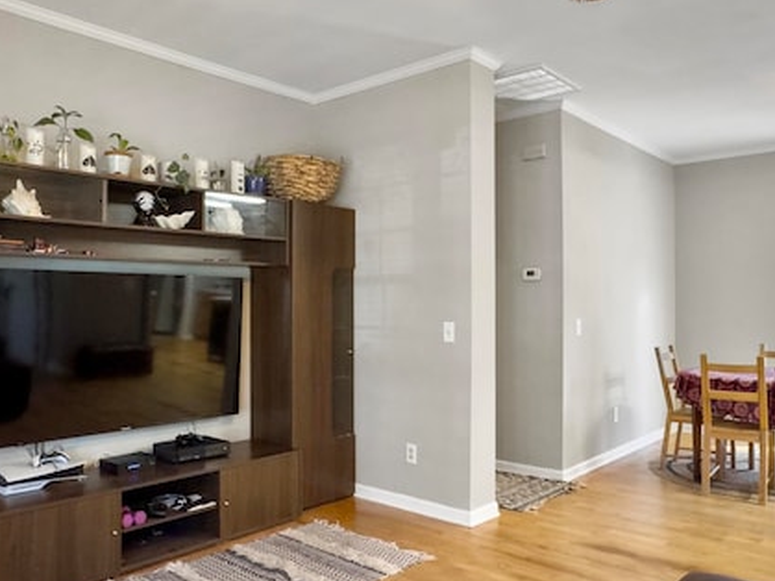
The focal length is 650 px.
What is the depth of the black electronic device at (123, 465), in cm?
329.3
